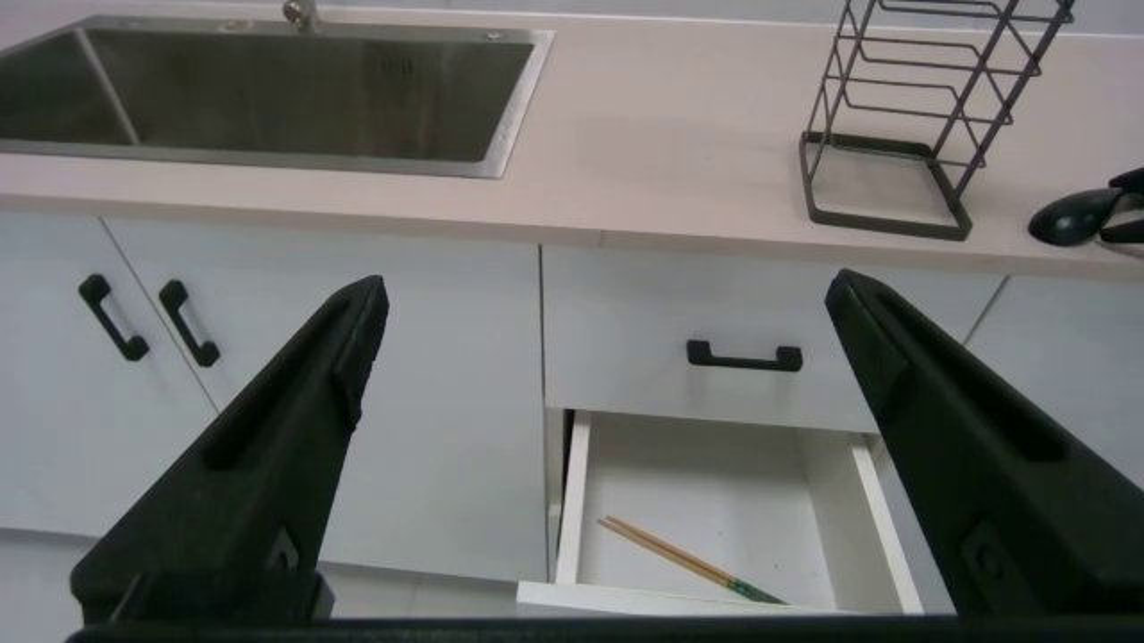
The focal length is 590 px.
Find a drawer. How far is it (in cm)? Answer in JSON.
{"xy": [760, 499], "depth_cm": 73.2}
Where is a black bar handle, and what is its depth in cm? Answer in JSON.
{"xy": [133, 347], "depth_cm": 59.7}
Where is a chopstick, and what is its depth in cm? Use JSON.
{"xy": [656, 545], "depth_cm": 68.7}
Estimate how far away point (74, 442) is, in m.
0.743
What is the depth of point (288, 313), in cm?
55.5
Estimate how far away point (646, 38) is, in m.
0.823
